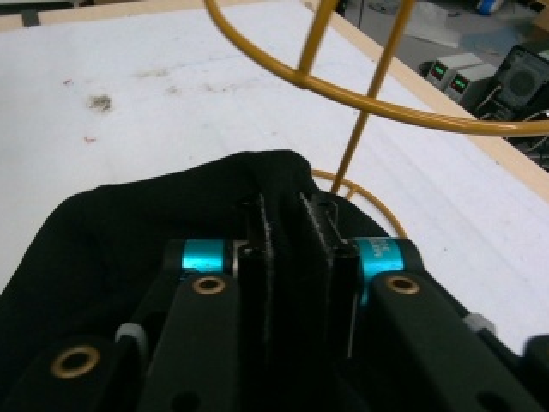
Who's farther from the camera here, the spot at (529, 52) or the spot at (498, 28)? Answer in JSON. Answer: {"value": "spot at (498, 28)"}
Tell me if the spot at (143, 23) is beyond 40 in from the camera. Answer in JSON. Answer: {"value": false}
Could you estimate how far the spot at (347, 258) is from the camera in inches? Roughly is fine. Answer in JSON. Answer: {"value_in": 3}
Can you tell if the spot at (45, 181) is closer to the camera than the spot at (398, 349)? Answer in JSON. Answer: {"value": false}
Estimate the distance from the camera to the spot at (392, 35). Answer in inches. Roughly is fine. Answer in JSON. Answer: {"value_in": 7}
